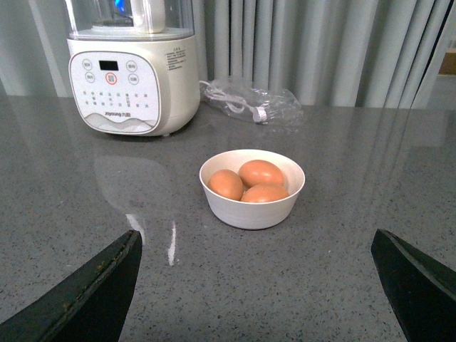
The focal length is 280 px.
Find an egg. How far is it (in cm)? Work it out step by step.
Position in the image: (225, 183)
Opposite edges: (211, 175), (243, 191)
Span in pixels = √((243 - 211)² + (191 - 175)²) = 36 px
Actual span ≈ 4.1 cm
Distance = focal length × actual span / span in pixels = 280 × 4.1 / 36 = 31.9 cm
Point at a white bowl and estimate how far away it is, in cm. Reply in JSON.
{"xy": [243, 215], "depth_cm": 29.1}
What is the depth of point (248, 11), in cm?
60.7
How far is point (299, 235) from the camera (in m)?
0.30
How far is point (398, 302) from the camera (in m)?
0.09
